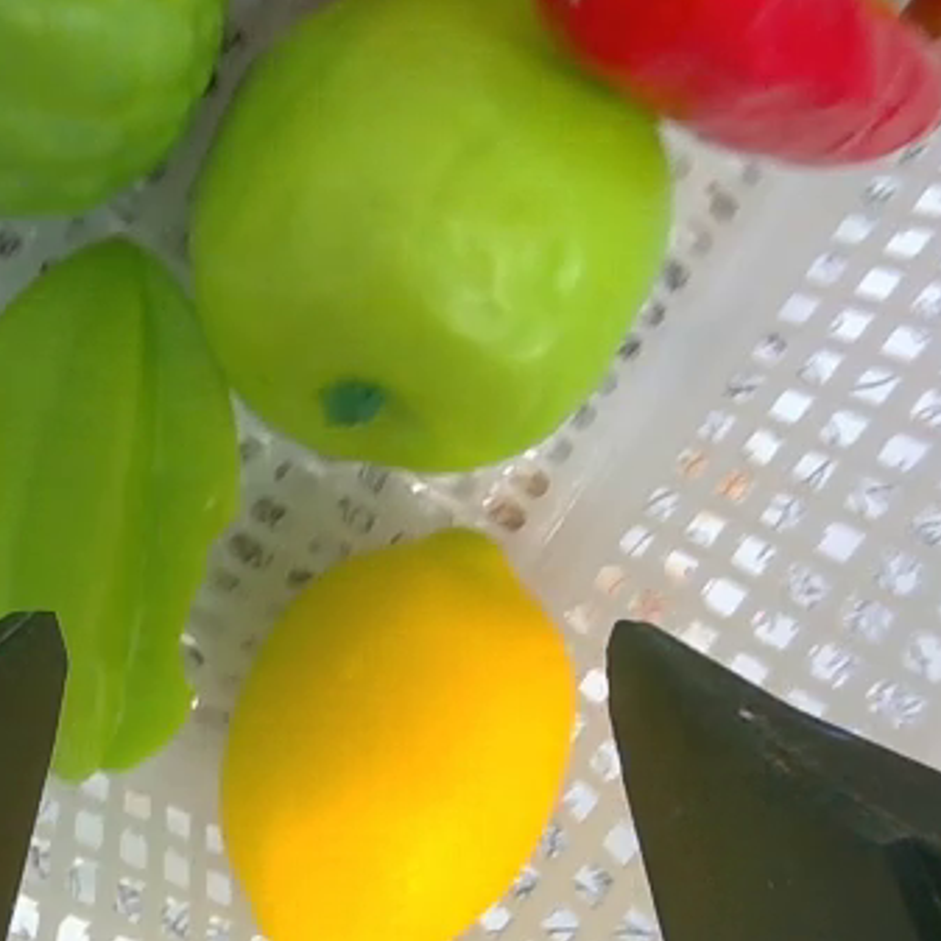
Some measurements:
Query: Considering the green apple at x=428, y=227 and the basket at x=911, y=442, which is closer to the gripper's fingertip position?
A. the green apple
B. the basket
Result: A.
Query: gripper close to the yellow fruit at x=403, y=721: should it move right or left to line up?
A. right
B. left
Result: A.
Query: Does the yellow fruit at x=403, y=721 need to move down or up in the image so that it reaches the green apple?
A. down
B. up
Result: B.
